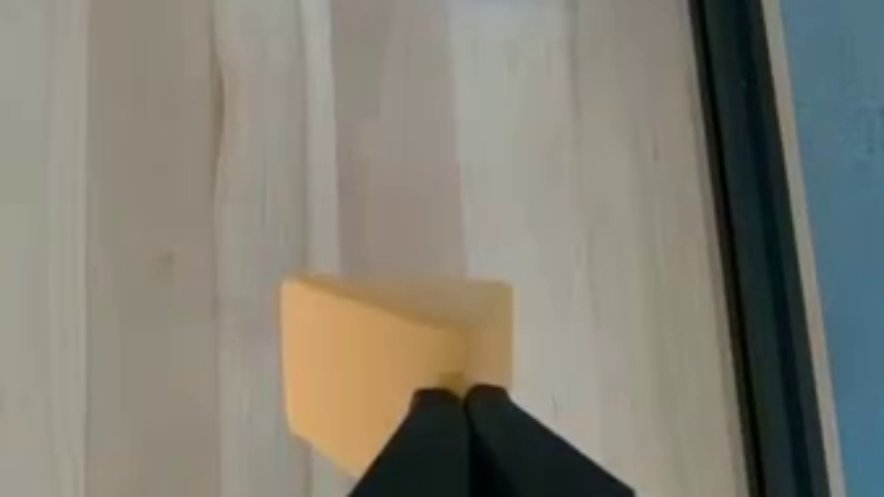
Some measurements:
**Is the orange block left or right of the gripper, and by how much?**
Left: 0.01 m.

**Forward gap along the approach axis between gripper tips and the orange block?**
About 0.03 m.

